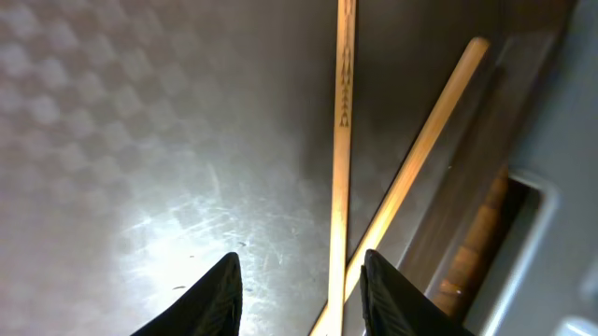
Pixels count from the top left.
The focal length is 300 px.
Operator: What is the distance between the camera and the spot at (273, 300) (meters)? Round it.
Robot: ~0.16 m.
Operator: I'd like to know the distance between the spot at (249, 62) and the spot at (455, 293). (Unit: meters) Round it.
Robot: ~0.16 m.
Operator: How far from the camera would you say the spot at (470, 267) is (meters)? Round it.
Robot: ~0.16 m.
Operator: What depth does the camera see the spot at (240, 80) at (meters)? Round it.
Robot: ~0.14 m.
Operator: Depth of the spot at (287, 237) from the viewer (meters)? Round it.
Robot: ~0.15 m.
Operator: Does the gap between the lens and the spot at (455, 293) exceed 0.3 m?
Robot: No.
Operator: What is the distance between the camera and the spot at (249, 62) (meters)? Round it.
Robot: ~0.14 m.
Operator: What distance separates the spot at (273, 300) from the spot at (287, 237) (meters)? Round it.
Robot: ~0.04 m.
